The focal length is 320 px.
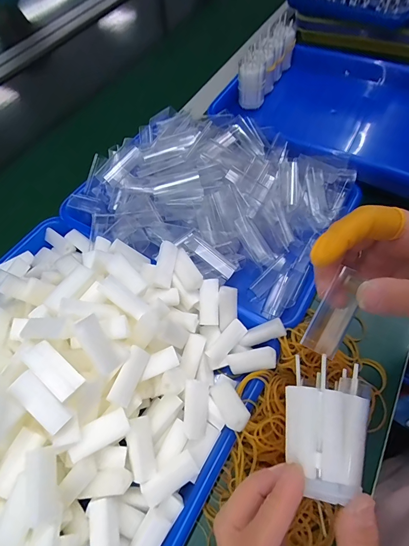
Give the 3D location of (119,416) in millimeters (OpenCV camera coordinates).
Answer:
(-68, 115, 257)

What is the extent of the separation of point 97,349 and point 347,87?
0.62 m

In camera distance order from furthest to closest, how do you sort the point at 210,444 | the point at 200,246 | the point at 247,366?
the point at 200,246 > the point at 247,366 > the point at 210,444

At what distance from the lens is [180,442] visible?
275 mm

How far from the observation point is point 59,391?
22.3 centimetres

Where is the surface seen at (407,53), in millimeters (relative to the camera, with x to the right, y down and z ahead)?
(399, -432, 631)

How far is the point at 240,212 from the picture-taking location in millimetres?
362

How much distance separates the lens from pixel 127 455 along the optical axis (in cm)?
25.3

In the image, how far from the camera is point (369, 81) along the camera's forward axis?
0.56 meters

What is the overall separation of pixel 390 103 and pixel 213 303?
525mm

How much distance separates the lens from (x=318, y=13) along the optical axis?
629 mm

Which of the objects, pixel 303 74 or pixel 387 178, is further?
pixel 303 74

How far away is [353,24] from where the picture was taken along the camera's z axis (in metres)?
0.60

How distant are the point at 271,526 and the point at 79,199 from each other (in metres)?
0.39

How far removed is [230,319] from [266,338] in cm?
4.0

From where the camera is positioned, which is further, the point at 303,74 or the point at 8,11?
the point at 8,11

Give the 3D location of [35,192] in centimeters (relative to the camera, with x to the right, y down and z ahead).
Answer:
(-89.3, -42.6, 169.4)

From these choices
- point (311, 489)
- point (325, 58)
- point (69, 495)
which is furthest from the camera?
point (325, 58)

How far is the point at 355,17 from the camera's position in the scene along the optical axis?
23.10 inches

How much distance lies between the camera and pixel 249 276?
0.37m

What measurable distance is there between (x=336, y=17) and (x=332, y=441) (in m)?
0.75

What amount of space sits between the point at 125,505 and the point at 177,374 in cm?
10.7

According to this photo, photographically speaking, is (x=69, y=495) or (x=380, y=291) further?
(x=69, y=495)
